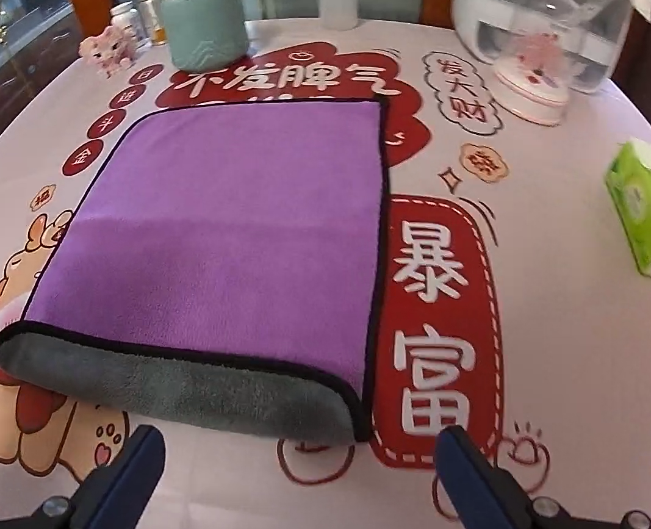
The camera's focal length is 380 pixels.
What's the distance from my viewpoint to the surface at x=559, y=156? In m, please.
0.354 metres
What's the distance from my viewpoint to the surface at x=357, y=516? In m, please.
0.174 metres
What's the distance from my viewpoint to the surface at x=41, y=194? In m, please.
0.340 metres
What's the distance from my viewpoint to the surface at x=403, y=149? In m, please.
0.343 metres
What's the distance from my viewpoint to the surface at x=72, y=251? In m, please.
0.280 metres
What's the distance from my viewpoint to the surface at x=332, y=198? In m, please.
0.300 metres
